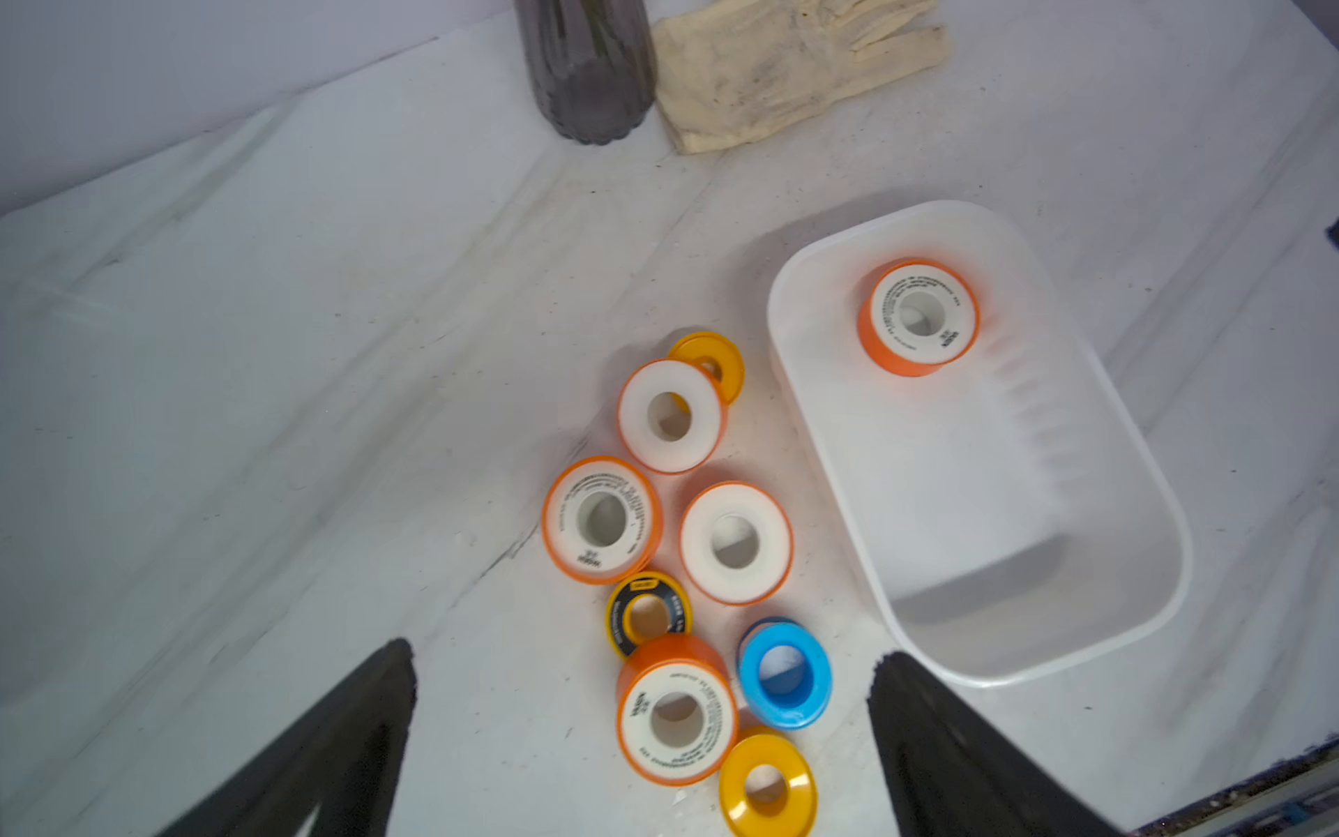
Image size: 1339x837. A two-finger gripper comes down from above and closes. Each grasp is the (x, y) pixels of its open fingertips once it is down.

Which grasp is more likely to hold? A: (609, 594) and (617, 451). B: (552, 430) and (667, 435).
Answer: A

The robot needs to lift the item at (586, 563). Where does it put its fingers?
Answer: [[598, 596], [623, 448]]

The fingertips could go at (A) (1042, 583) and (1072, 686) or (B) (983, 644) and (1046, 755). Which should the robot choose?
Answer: A

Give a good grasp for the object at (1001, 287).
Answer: [[765, 472], [858, 462]]

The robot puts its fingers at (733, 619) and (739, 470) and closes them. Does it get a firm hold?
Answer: Yes

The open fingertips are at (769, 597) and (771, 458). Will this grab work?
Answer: No

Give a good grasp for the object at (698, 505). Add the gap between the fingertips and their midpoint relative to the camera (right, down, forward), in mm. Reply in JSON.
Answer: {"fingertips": [[725, 618], [743, 471]], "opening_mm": 90, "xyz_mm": [50, 81, 312]}

